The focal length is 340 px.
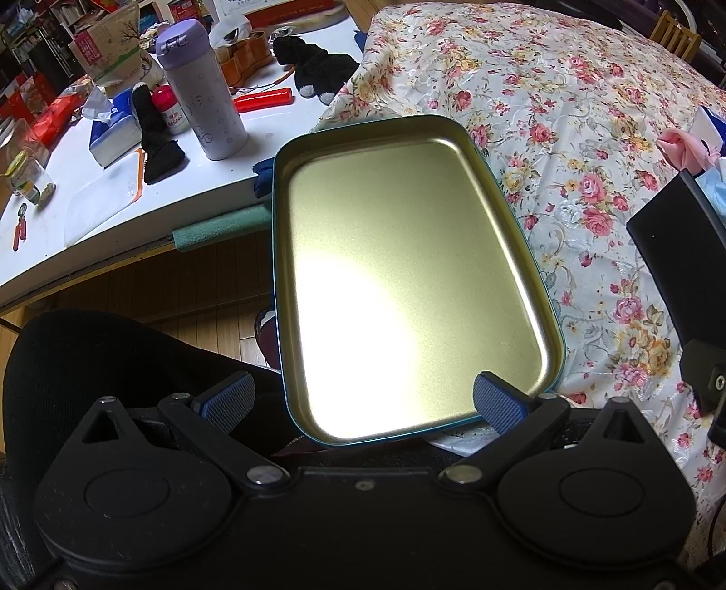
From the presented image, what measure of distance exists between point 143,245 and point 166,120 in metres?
0.192

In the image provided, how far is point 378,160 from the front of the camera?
339 mm

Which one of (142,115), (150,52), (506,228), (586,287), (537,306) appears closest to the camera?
(586,287)

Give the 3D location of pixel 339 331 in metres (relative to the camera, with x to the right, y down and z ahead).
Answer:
(-0.021, 0.028, 0.265)

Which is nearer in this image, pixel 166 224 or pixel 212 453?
pixel 212 453

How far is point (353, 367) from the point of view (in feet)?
0.828

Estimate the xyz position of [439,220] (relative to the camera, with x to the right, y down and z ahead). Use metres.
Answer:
(0.067, -0.069, 0.300)

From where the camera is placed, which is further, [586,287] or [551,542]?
[586,287]

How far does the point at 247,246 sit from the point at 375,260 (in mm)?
449

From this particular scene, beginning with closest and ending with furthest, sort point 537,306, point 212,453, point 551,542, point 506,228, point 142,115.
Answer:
1. point 551,542
2. point 212,453
3. point 537,306
4. point 506,228
5. point 142,115

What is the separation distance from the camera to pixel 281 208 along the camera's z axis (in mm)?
312

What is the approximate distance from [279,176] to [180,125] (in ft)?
0.817

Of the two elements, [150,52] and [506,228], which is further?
[150,52]

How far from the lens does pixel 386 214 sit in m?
0.309

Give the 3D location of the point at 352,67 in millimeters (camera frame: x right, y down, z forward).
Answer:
(-20, -339, 420)

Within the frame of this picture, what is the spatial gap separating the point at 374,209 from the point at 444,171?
3.38 inches

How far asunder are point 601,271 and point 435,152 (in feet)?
0.697

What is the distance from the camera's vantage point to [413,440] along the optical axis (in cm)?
23.0

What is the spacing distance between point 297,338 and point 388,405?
88mm

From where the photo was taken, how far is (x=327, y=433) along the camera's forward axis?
23.4 cm

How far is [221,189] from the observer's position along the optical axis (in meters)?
0.365

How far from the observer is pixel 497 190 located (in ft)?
0.924

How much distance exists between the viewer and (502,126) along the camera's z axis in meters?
0.281
